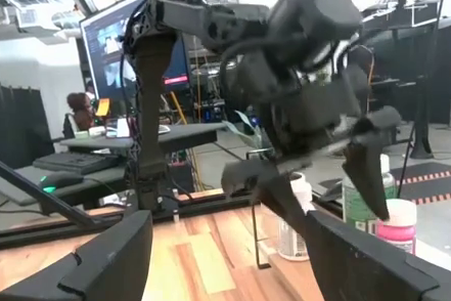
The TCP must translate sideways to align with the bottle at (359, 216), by 0.194 metres to the right.
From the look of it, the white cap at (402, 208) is 0.351 metres from the camera.
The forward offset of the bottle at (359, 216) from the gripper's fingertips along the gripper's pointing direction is 0.280 metres.
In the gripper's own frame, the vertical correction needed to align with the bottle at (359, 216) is 0.157 metres down.
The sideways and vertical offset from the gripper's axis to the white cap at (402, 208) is 0.205 metres to the right and 0.111 metres down.
